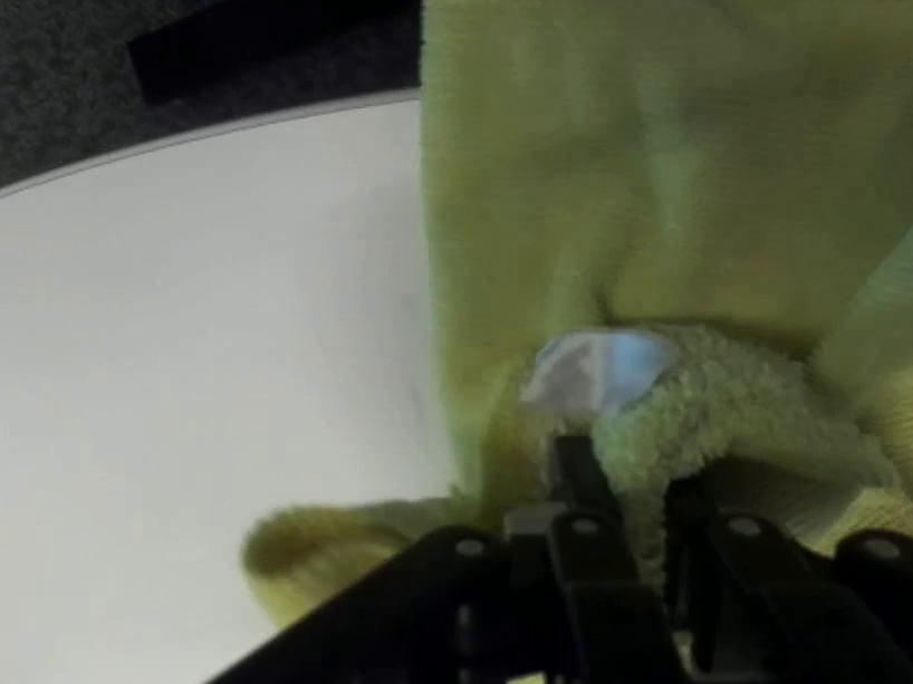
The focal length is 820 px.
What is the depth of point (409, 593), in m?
0.11
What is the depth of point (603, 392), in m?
0.15
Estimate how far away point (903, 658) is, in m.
0.09
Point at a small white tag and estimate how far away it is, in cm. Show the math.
Position in the image: (601, 366)
Edge pixels: (532, 374), (661, 374)
Apparent size = 661 − 532 = 129 px
True size ≈ 2.4 cm
Depth = focal length × true size / apparent size = 820 × 2.4 / 129 = 15.3 cm
